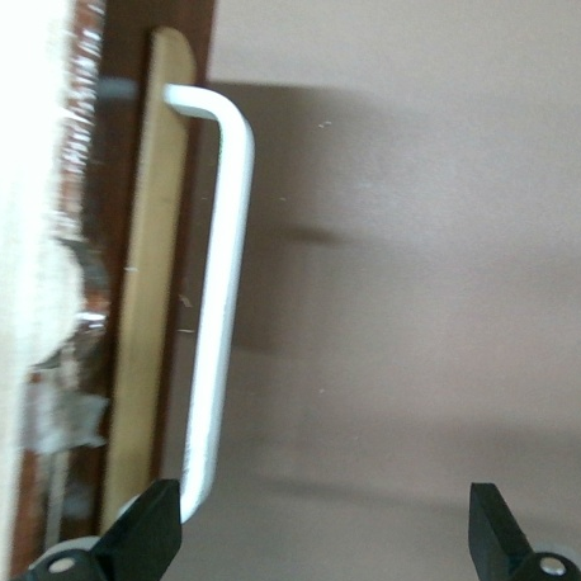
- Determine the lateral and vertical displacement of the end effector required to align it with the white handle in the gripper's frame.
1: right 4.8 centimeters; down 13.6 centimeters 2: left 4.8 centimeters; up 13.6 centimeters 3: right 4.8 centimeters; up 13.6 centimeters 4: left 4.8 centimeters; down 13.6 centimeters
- 2
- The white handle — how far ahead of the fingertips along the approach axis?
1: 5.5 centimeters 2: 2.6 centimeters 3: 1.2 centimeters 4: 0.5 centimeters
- 2
